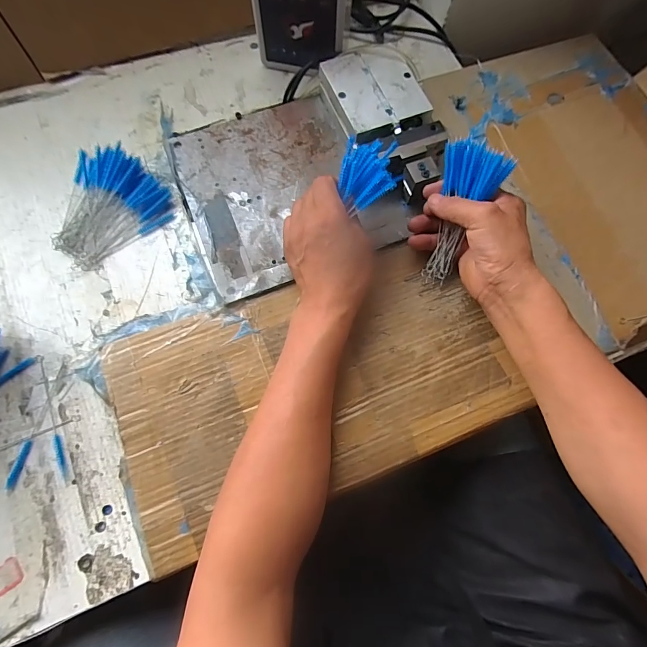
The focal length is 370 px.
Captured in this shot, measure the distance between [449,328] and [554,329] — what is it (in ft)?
0.34

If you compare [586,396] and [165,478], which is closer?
[586,396]

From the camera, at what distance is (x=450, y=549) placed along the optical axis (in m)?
0.42

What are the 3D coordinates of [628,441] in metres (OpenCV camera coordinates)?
(0.226, 0.087, 0.271)

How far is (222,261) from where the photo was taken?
0.40m

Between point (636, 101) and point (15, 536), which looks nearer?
point (15, 536)

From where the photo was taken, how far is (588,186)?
0.45m

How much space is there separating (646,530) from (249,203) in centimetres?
45.6

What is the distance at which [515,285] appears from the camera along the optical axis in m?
0.32

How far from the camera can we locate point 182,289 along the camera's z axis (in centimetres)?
39.9

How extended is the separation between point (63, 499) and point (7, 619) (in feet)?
0.32

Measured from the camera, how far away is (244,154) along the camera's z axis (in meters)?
0.44

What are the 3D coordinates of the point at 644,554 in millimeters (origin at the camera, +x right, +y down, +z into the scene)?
(239, 172, 272)

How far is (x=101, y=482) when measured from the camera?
340mm

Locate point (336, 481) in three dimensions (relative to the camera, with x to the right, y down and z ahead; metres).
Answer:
(0.012, 0.147, 0.341)

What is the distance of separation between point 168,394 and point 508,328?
330 millimetres

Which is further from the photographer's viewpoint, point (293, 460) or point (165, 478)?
point (165, 478)

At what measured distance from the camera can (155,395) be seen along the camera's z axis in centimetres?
36.1

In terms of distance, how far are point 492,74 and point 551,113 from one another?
9.6cm

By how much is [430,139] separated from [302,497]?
0.38m

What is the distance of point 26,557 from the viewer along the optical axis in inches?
12.60

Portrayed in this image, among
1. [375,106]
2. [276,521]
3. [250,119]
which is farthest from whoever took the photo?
[250,119]

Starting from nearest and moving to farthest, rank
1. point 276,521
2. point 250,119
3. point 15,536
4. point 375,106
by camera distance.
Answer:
point 276,521 → point 15,536 → point 375,106 → point 250,119
